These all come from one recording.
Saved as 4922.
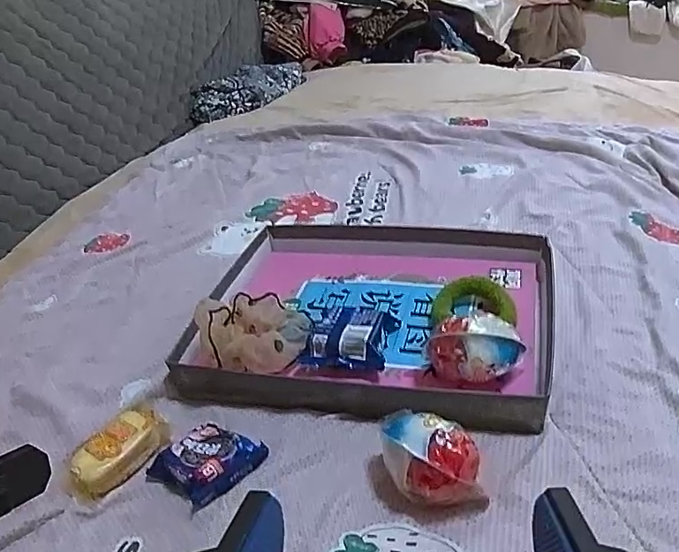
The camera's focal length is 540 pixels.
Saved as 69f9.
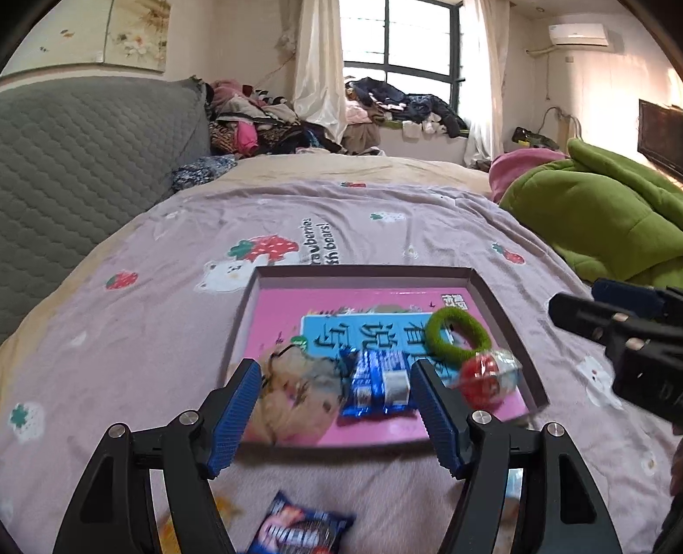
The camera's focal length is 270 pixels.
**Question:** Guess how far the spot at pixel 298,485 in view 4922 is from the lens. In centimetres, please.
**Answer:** Depth: 33.2 cm.

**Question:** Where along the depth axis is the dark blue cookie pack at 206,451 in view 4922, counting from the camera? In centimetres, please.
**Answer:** The camera is 34.7 cm from the dark blue cookie pack at 206,451 in view 4922.

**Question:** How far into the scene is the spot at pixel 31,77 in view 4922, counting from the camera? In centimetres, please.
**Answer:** Looks like 88.6 cm.

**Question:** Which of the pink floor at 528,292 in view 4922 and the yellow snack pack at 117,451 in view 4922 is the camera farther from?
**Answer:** It's the pink floor.

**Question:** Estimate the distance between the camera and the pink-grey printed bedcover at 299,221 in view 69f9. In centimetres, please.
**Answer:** Roughly 53.3 cm.

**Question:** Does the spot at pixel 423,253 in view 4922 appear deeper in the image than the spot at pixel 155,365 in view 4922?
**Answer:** yep

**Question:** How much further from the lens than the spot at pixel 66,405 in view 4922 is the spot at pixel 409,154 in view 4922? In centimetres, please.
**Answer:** Depth difference is 38.7 cm.

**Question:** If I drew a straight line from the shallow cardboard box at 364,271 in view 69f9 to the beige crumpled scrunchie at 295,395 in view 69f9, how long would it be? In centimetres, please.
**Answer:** It comes to 20.2 cm.

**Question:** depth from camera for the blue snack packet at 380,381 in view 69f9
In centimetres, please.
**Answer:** 21.3 cm.

